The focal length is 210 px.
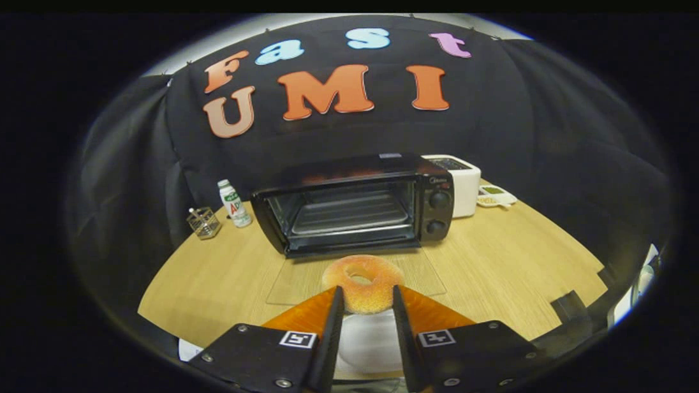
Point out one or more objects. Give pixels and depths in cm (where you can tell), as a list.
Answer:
- black toaster oven (353,201): 50.8 cm
- small clear wire-framed holder (203,222)
- small white dish (495,196): 54.1 cm
- white round plate (369,346): 18.9 cm
- green label (234,203): 58.4 cm
- white boxy appliance (462,183): 42.6 cm

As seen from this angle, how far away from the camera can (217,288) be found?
0.331 metres

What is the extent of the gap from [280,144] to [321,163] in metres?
0.520

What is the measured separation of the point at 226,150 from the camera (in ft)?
3.128

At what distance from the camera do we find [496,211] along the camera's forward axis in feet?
1.569

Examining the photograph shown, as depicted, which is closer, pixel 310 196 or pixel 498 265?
pixel 498 265

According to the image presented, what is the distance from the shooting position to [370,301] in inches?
5.10

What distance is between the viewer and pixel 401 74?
2.424 feet

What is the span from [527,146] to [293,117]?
1.171 m

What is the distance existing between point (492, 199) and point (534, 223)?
167 millimetres

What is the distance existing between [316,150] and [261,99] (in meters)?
0.410

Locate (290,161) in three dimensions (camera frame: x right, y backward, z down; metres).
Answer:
(-0.283, -0.964, -0.198)

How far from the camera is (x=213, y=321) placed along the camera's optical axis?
0.243 meters

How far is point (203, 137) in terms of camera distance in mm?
919

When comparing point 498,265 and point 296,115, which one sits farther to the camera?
point 296,115

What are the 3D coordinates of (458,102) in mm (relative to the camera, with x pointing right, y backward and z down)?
(472, -763, -508)

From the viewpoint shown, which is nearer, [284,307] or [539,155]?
[284,307]

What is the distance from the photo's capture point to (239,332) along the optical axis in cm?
6.2
